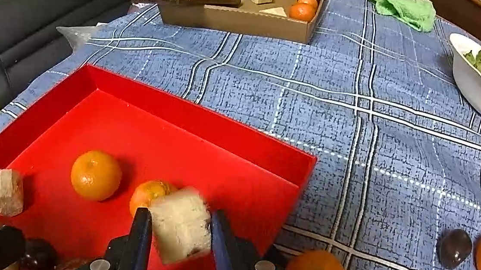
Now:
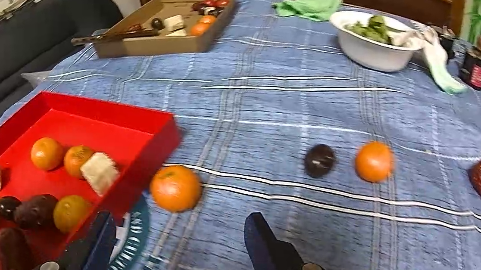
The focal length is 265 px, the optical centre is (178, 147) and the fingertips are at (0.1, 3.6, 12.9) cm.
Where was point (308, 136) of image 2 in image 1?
[442, 206]
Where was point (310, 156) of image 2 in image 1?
[451, 243]
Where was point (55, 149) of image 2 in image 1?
[109, 170]
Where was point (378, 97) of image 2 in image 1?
out of view
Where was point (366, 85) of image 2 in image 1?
out of view
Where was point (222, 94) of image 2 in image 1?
[355, 123]
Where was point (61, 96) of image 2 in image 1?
[116, 76]
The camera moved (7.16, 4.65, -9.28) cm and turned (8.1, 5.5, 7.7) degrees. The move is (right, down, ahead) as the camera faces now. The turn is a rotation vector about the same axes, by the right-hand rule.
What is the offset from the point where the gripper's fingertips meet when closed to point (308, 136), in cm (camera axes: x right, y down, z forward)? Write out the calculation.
Same point in image 1: (442, 206)
Lens distortion: too large to triangulate
Depth ≈ 22.5 cm
Right of the camera ≈ 12.1 cm
Down from the camera ≈ -1.0 cm
Offset = (right, down, depth) − fingertips = (12.1, -1.0, 22.5) − (0.1, 3.6, 12.9) = (12.0, -4.6, 9.6) cm
Between the fingers? no
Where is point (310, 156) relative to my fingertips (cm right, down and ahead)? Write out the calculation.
Same point in image 1: (451, 243)
Lens distortion: too large to triangulate
Depth ≈ 18.9 cm
Right of the camera ≈ 10.3 cm
Down from the camera ≈ 0.7 cm
Offset = (right, down, depth) − fingertips = (10.3, 0.7, 18.9) − (0.1, 3.6, 12.9) = (10.2, -2.9, 6.0) cm
Between the fingers? no
